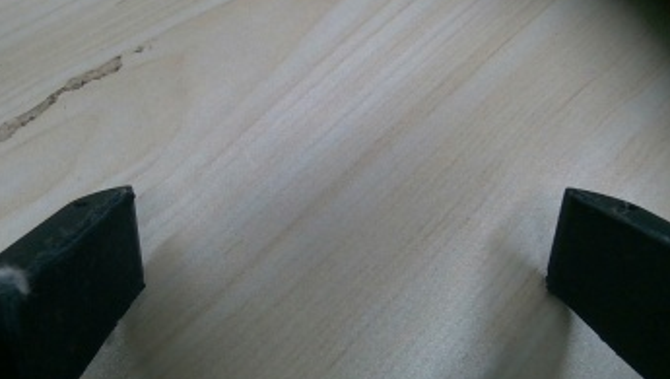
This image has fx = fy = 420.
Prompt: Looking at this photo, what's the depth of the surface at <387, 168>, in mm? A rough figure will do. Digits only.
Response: 111

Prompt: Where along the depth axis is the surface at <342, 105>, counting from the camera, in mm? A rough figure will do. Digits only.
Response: 118

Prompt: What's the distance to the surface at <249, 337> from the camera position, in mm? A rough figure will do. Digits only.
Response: 91

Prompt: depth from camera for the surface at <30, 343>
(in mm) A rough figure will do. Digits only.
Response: 52

